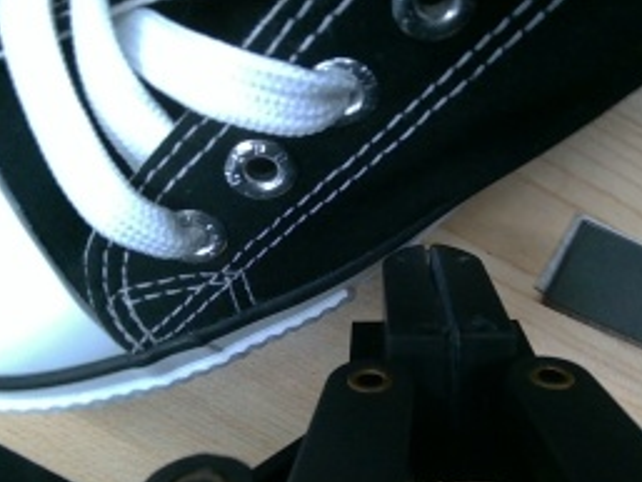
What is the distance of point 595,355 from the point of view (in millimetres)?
148

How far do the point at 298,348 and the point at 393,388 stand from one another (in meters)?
0.093

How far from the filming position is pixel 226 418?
0.552 feet

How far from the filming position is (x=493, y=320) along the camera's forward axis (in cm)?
7.8

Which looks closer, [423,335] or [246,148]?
[423,335]

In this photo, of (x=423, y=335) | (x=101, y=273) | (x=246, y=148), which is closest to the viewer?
(x=423, y=335)

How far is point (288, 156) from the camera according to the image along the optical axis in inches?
4.03

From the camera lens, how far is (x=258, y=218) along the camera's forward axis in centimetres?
11.1

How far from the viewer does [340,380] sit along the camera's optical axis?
7.1 cm

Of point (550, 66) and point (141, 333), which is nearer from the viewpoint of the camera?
point (550, 66)

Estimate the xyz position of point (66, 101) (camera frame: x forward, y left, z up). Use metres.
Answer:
(0.106, 0.047, 0.026)

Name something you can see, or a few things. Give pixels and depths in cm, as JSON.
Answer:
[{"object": "black-and-white sneaker", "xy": [163, 138], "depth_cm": 10.5}]

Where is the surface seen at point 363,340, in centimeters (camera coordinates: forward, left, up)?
(8.9, -0.7, -1.7)

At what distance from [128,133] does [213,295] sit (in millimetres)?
39

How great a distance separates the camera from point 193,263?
119mm

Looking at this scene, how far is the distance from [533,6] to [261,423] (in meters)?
0.135

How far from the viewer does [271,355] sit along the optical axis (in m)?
0.162

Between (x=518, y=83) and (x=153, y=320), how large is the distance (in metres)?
0.094
